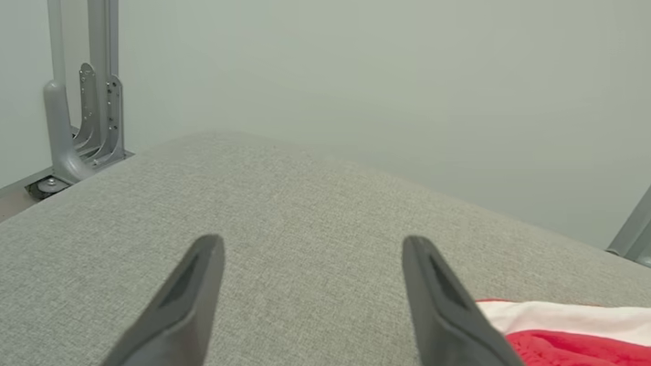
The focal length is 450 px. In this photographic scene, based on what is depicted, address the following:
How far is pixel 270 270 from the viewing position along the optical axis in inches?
10.77

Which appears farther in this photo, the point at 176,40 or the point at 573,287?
the point at 176,40

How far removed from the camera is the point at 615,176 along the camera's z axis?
66.8cm

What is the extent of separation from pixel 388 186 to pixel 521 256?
128 mm

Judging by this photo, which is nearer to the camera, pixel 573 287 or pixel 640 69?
pixel 573 287

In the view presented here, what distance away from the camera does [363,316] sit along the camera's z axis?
256 millimetres

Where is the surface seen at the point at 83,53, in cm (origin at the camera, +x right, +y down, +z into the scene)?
(-41.5, -22.3, 75.9)

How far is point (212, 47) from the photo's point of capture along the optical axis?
2.484 ft

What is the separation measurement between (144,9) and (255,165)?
520 mm

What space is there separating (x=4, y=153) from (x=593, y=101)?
85.9cm

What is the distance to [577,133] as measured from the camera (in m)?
0.661

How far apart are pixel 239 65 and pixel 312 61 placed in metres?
0.127

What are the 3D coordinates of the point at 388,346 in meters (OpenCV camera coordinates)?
(0.035, 0.090, 0.239)

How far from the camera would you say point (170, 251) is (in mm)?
271

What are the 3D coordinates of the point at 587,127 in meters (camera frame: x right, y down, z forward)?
(0.370, -0.078, 0.655)

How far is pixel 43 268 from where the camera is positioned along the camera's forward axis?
0.237m

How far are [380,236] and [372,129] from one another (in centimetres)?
42.5

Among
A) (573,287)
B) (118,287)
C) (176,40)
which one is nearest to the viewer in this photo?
(118,287)

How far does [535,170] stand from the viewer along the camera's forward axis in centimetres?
69.5

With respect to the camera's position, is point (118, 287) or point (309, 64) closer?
point (118, 287)

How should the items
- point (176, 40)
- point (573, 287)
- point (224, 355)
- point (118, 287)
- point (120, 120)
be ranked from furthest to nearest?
1. point (120, 120)
2. point (176, 40)
3. point (573, 287)
4. point (118, 287)
5. point (224, 355)

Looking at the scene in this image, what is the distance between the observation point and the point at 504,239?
1.236 ft

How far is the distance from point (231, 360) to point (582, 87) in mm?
624
